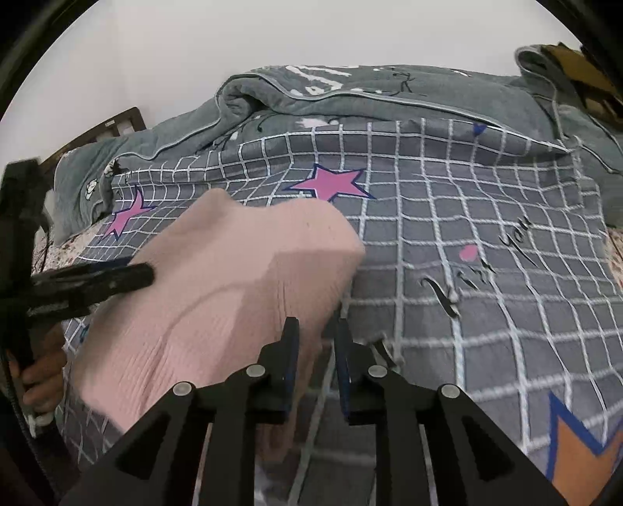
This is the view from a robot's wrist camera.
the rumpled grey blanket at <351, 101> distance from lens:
323 mm
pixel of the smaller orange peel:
Can't see any smaller orange peel
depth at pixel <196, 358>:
112 mm
